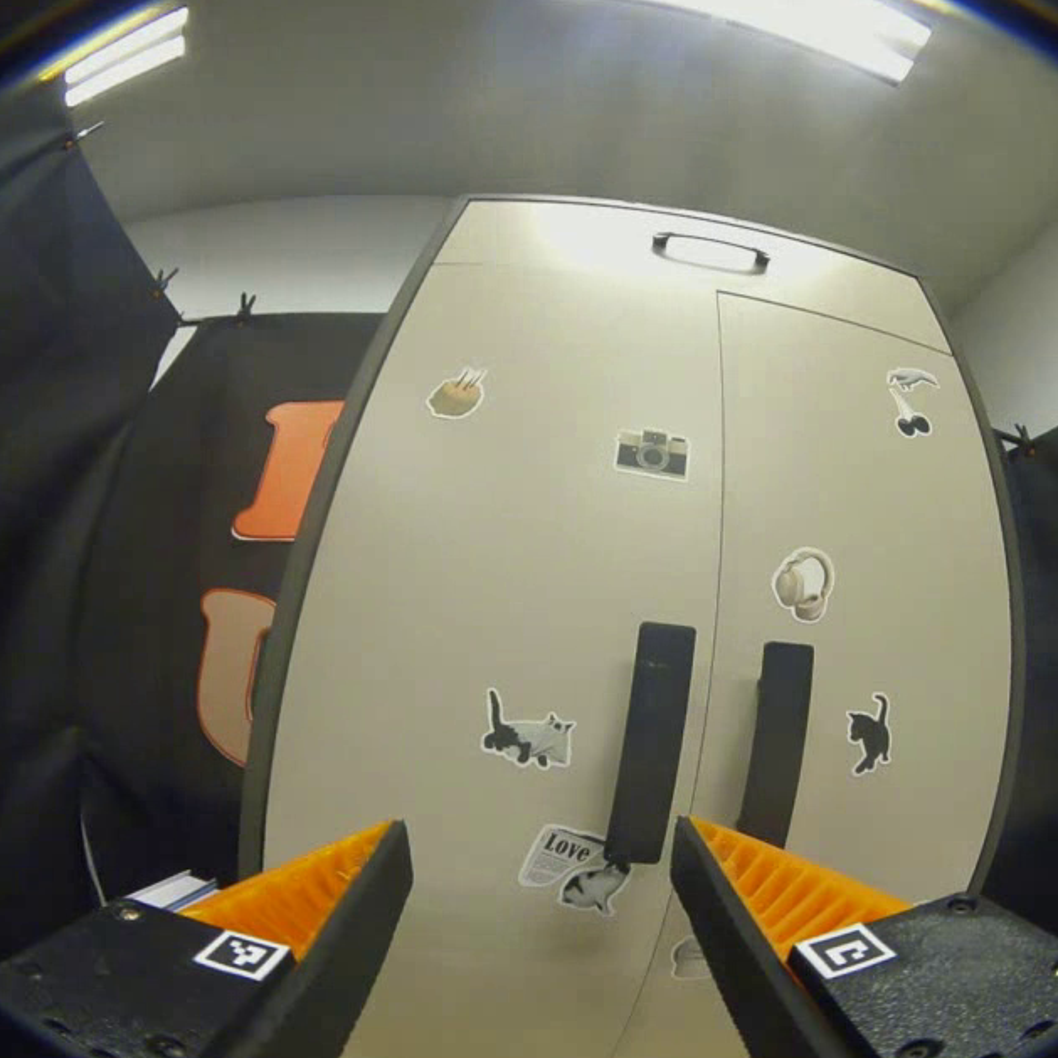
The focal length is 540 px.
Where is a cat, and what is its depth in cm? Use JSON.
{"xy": [523, 740], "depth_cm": 28.0}
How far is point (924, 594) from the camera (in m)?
0.298
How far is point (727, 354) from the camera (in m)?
0.366
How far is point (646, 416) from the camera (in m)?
0.345
